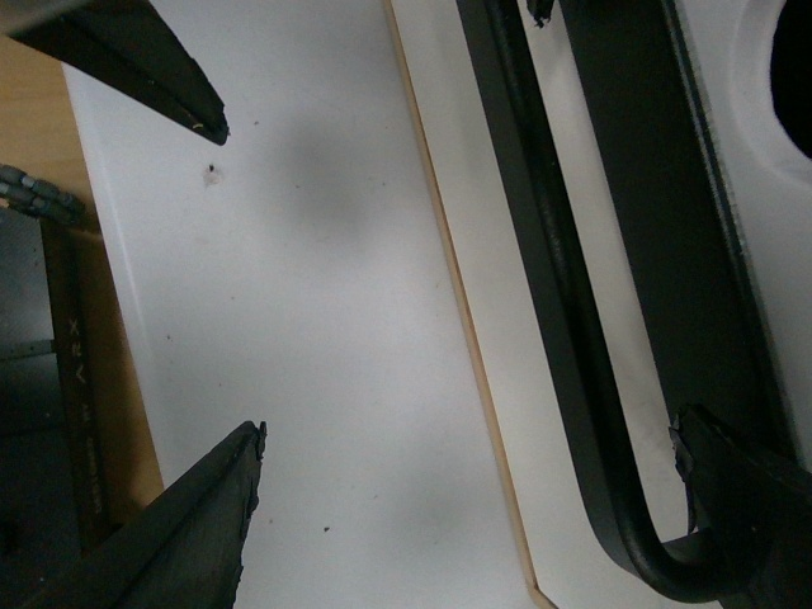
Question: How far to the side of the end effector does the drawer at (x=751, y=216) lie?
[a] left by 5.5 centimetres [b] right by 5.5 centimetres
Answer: [b] right by 5.5 centimetres

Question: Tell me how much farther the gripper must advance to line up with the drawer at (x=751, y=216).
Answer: 1.1 centimetres

